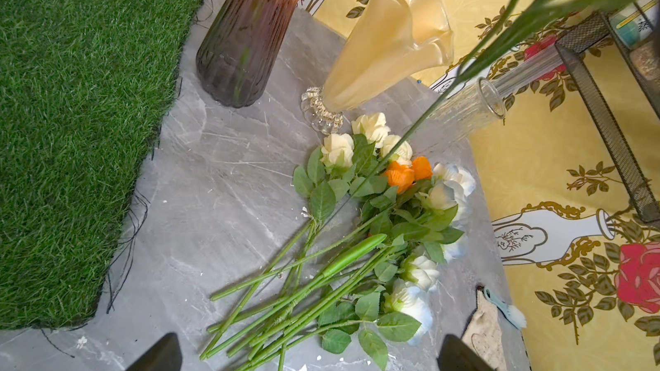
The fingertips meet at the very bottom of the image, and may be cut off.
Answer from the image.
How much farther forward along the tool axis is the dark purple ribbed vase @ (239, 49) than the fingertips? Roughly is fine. Looks like 32 centimetres.
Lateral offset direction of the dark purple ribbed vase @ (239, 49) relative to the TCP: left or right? Confirmed: left.
